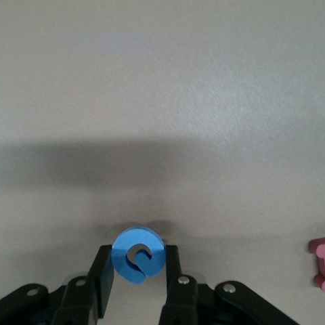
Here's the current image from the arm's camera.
Can I get the width of the round blue letter at (x=124, y=260)? Reply in plain English. Around 0.031 m, I'd say.
Checking: how far is the round blue letter at (x=124, y=260) from my camera right now? Reply in plain English. Somewhere near 0.149 m.
